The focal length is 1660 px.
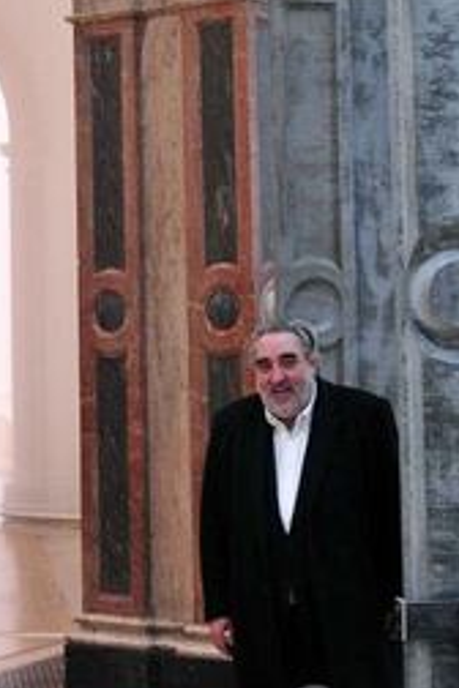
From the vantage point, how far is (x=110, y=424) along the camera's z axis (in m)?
6.86

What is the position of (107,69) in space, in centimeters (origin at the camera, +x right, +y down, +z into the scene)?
(-51, -114, 683)

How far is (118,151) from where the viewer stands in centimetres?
680

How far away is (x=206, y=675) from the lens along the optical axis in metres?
6.60

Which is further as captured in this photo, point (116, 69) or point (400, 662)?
point (116, 69)

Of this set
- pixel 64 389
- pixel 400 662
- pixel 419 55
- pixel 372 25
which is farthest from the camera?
pixel 64 389

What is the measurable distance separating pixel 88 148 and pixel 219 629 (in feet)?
9.89

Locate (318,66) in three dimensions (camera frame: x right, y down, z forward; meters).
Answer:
(0.32, -0.99, 5.85)

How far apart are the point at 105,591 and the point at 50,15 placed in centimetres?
608

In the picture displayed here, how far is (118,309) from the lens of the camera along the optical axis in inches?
268

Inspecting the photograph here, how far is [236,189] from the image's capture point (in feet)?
21.6

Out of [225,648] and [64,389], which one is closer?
[225,648]

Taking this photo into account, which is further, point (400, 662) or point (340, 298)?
point (340, 298)

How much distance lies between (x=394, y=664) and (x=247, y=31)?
2.97 metres

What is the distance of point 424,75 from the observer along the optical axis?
12.7 feet

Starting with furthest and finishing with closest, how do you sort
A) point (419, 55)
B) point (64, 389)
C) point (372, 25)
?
point (64, 389), point (372, 25), point (419, 55)

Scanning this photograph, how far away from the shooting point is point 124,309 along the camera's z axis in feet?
22.3

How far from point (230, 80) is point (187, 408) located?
4.34 ft

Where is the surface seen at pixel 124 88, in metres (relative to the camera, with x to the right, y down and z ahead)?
(-0.43, -1.05, 6.78)

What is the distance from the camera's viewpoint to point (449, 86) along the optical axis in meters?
3.87

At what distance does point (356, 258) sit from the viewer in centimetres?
603

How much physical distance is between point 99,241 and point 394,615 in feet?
9.81

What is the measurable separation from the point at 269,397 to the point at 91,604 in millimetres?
2905
